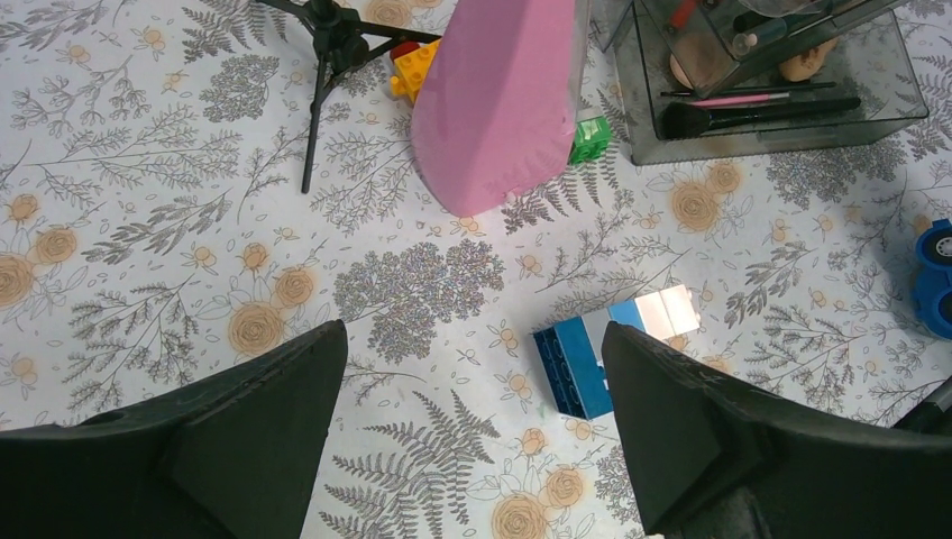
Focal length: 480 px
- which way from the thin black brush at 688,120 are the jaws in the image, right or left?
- Left
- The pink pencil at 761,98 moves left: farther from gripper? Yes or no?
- No
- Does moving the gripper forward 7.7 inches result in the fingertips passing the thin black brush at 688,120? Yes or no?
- No
